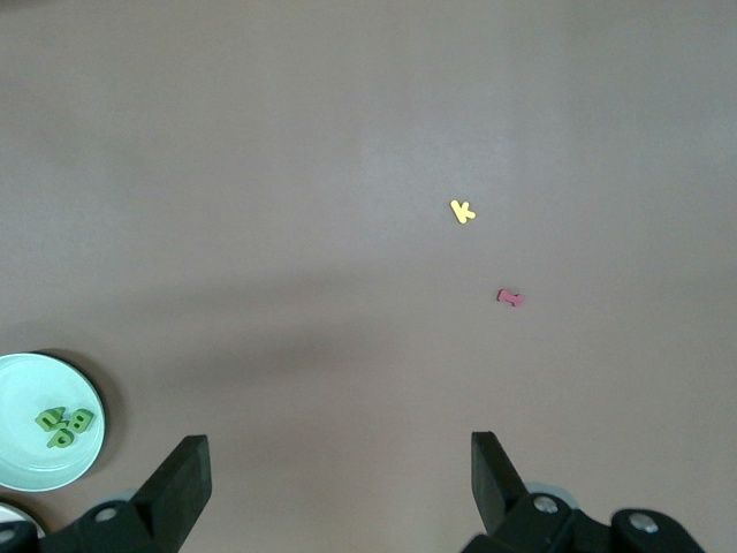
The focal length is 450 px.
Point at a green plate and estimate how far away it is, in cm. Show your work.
Pixel: (39, 383)
Edge pixels: (52, 357), (52, 489)
Span in pixels = 489 - 357 = 132 px
True span ≈ 18.8 cm
Depth = focal length · true span / span in pixels = 450 · 18.8 / 132 = 64.1 cm
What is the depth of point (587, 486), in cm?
65.8
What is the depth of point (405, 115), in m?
0.586
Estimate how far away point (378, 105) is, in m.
0.583
